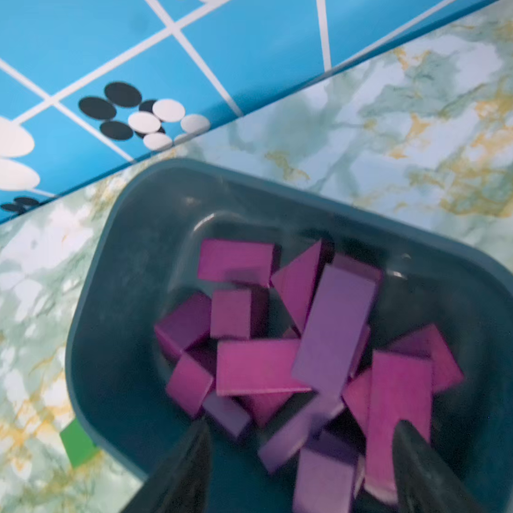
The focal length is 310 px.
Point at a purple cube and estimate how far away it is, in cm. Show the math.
Location: (184, 328)
Opposite edges: (174, 309), (200, 343)
Size in the image = √((200 - 174)² + (343 - 309)²) = 43 px
Physical size ≈ 3.1 cm
Distance from the camera = focal length × physical size / size in the image = 310 × 3.1 / 43 = 22.3 cm
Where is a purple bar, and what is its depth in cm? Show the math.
Location: (221, 407)
Opposite edges: (209, 394), (245, 431)
Size in the image = √((245 - 209)² + (431 - 394)²) = 52 px
Physical size ≈ 3.2 cm
Distance from the camera = focal length × physical size / size in the image = 310 × 3.2 / 52 = 19.1 cm
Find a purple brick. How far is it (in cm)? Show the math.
Location: (344, 295)
Opposite edges: (307, 322), (358, 340)
Size in the image = √((358 - 307)² + (340 - 322)²) = 54 px
Physical size ≈ 2.8 cm
Distance from the camera = focal length × physical size / size in the image = 310 × 2.8 / 54 = 16.1 cm
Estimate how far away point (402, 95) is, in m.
0.22
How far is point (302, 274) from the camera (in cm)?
18.8
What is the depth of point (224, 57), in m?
0.22
